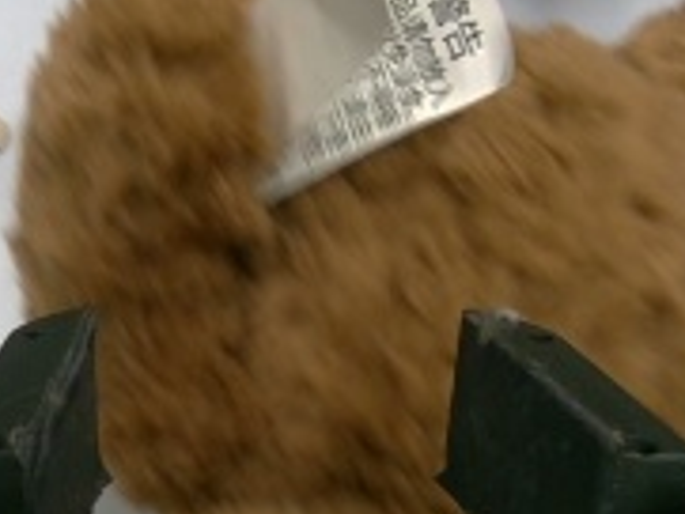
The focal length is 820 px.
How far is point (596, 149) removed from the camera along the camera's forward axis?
187 mm

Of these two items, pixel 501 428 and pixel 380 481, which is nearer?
pixel 501 428

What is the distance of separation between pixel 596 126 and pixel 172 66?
91 mm

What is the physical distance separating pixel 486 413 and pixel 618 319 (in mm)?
94

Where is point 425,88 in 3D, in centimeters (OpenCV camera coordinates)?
(1.6, -3.4, 17.7)

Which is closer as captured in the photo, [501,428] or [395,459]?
[501,428]

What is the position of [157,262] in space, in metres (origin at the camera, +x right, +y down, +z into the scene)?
(-0.040, 0.001, 0.174)

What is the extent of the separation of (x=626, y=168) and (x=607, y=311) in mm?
31

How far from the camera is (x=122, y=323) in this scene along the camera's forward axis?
175 mm

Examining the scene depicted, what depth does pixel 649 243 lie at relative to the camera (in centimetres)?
18.4

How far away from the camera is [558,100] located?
18.9cm

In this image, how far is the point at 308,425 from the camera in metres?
0.17

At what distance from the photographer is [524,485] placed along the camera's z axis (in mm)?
87

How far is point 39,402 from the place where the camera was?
74 mm

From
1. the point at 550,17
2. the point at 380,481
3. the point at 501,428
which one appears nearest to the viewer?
the point at 501,428

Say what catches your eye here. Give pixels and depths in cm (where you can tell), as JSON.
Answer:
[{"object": "bear", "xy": [289, 357], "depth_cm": 17.7}, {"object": "label", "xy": [376, 43]}]

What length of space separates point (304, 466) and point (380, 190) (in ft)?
0.20

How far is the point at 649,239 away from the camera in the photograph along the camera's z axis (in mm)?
184
